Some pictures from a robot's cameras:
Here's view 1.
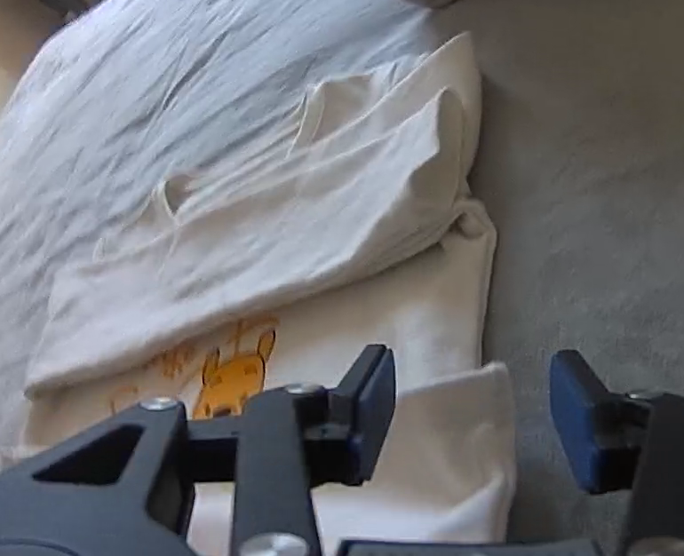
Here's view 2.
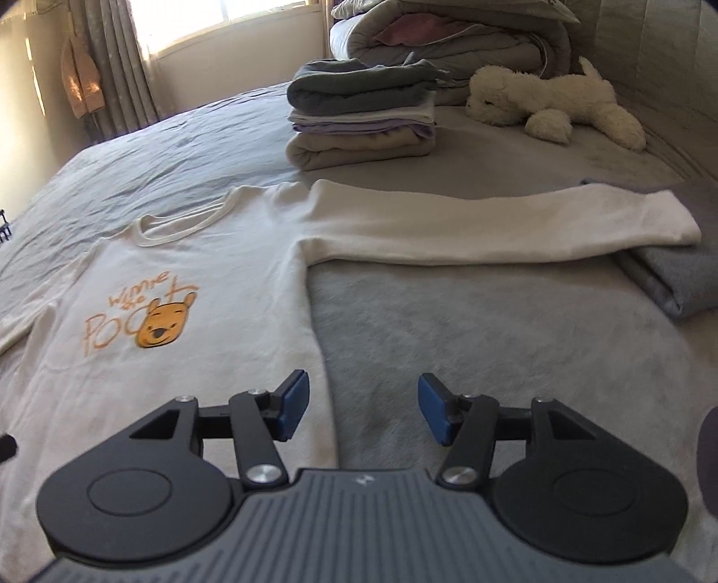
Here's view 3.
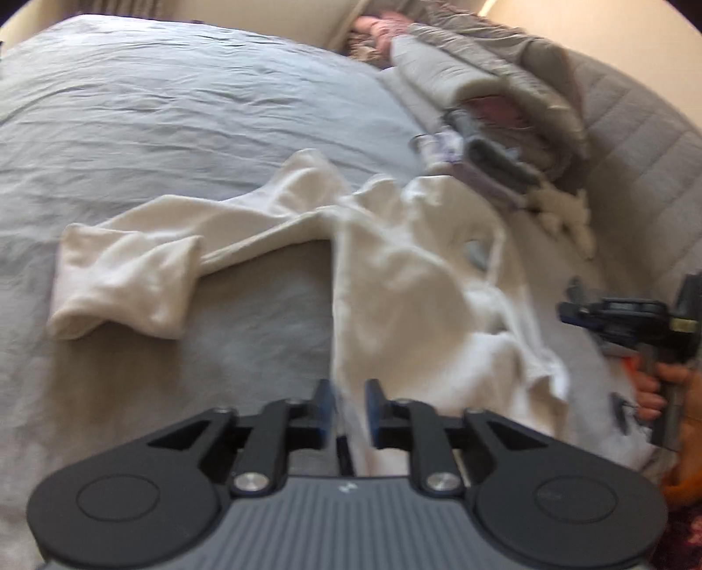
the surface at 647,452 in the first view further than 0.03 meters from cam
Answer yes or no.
yes
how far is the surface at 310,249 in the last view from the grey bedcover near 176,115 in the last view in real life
0.314 meters
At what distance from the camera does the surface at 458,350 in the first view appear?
0.223 meters
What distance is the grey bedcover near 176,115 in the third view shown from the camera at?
0.366 meters
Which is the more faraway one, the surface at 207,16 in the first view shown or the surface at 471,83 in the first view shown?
the surface at 207,16 in the first view shown
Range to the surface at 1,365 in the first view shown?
0.555 meters
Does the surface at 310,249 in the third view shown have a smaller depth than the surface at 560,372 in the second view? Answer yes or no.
no
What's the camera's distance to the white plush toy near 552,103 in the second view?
0.405 meters
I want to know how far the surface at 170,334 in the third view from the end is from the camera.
0.345 meters
